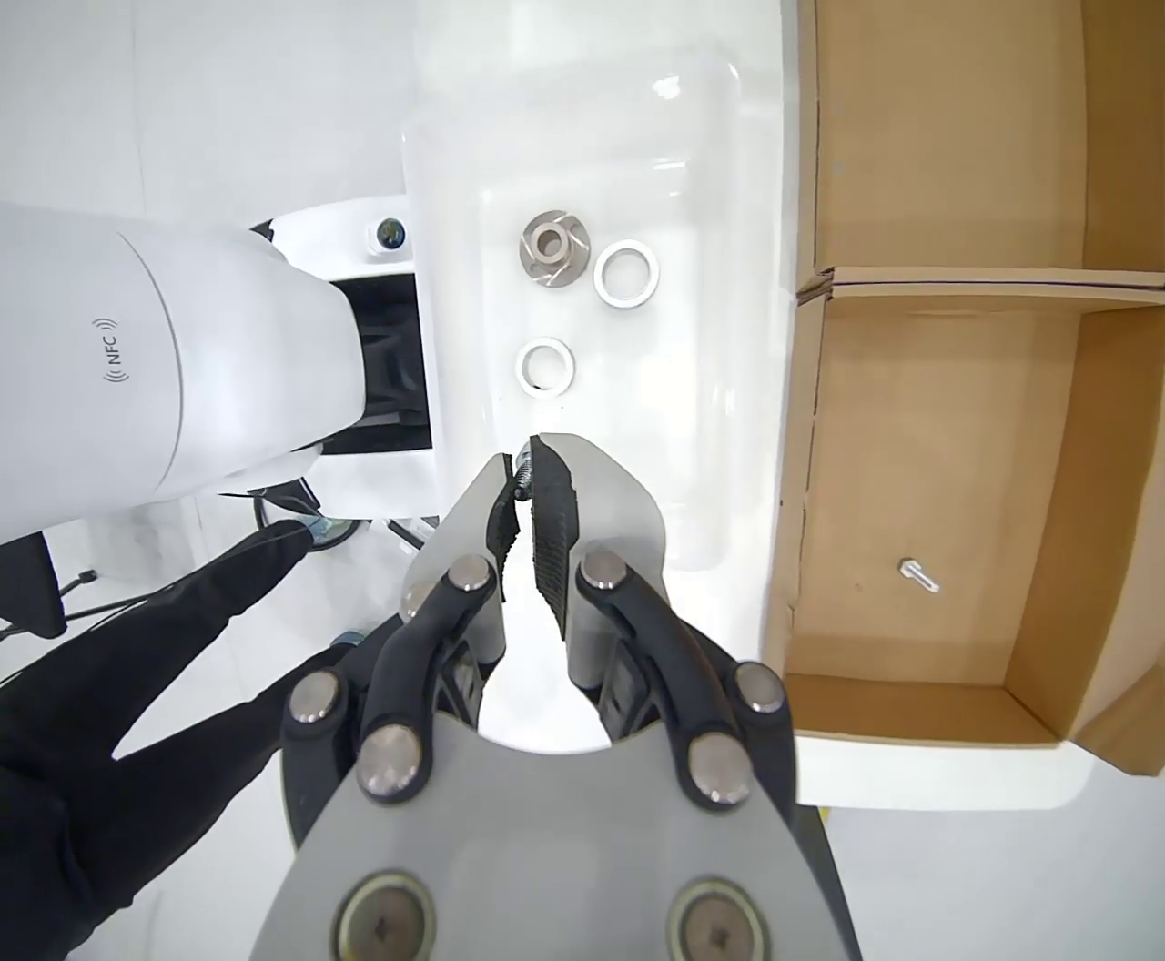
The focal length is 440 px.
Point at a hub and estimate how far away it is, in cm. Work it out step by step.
Location: (554, 249)
Edges: (519, 249), (591, 249)
Size in the image = 591 - 519 = 72 px
True size: about 5.5 cm
Distance = focal length * true size / size in the image = 440 * 5.5 / 72 = 33.6 cm
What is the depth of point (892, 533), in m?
0.328
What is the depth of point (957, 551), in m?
0.320
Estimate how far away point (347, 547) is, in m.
1.267
